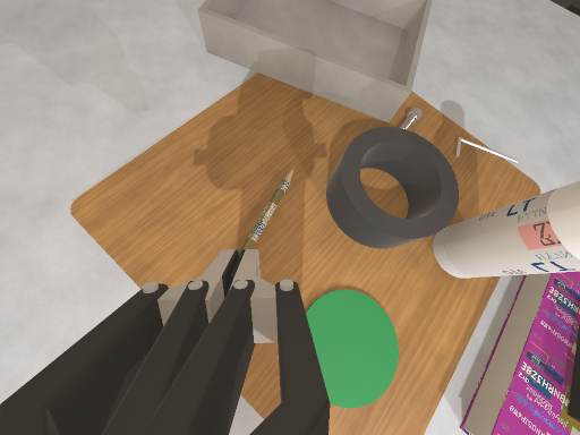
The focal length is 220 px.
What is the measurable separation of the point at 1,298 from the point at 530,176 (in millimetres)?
555

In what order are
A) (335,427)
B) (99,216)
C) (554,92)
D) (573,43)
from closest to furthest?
(335,427) < (99,216) < (554,92) < (573,43)

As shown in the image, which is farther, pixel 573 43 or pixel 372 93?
pixel 573 43

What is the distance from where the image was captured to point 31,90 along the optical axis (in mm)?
236

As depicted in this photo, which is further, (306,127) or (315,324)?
(306,127)

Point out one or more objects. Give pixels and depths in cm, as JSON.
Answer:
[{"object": "book", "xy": [531, 363], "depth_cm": 18.7}, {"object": "hex key", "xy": [482, 147], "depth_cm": 28.2}, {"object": "bolt", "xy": [411, 117], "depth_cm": 27.3}, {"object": "tray", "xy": [330, 33], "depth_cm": 31.3}, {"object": "pencil", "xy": [267, 213], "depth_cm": 21.5}, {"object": "coaster", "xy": [354, 347], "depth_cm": 19.2}]

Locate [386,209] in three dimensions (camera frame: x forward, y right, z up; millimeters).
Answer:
(242, 104, 9)

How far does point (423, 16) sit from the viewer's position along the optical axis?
0.28m

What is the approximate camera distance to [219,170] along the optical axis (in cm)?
23.2

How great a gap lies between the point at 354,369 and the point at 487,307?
0.15m

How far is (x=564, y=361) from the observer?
191 millimetres

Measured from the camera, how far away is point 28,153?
0.22 metres

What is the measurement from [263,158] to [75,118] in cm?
19.8

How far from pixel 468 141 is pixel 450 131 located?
2.4cm

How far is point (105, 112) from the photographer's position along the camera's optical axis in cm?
23.9

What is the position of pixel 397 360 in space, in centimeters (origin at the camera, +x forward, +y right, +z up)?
(19.3, 9.2, -12.3)

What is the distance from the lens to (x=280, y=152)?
248 mm

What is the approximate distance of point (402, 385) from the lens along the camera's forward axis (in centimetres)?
19.1
